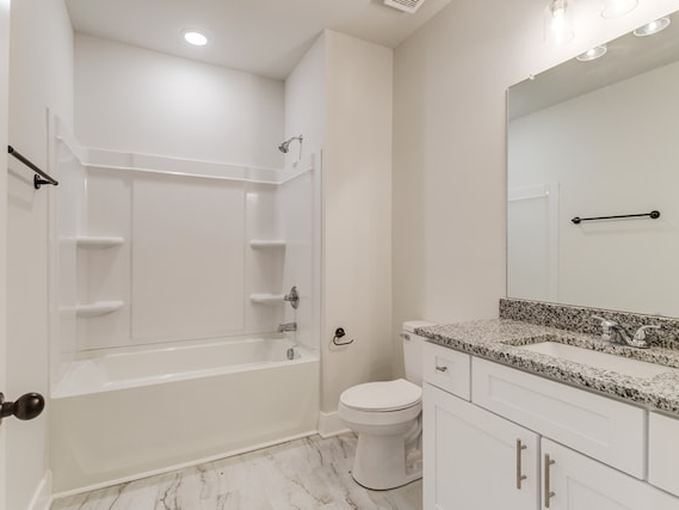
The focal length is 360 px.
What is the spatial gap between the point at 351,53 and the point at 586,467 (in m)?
2.64

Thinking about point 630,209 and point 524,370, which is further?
point 630,209

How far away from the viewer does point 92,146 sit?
8.65 ft

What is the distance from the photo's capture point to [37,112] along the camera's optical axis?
1.70 meters

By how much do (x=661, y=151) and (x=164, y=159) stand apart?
2956 mm

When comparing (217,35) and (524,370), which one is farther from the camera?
(217,35)

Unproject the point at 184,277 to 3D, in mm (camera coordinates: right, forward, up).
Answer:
(-1230, 2877, -179)

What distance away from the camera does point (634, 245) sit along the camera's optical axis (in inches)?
54.6

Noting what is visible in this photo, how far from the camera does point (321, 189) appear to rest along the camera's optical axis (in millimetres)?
2535

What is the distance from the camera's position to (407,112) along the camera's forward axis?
2590 millimetres

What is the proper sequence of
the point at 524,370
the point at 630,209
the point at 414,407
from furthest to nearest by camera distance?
the point at 414,407 > the point at 630,209 > the point at 524,370

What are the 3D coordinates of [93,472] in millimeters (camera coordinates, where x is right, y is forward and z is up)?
(-1302, 1921, -1150)

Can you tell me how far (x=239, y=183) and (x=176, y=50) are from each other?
42.7 inches

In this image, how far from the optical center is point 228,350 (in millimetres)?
2958

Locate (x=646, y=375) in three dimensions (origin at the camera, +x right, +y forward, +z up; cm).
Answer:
(97, 115, -38)

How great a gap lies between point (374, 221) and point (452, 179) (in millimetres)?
687

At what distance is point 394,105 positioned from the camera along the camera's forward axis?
8.95 feet

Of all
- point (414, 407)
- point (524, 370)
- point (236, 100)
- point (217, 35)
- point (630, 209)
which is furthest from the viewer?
point (236, 100)

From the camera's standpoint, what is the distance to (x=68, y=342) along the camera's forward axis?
2.26 m

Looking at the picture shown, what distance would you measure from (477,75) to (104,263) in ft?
9.09

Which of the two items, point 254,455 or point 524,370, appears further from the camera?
point 254,455

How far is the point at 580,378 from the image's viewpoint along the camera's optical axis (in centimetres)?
98

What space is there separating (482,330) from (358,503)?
1.06 m
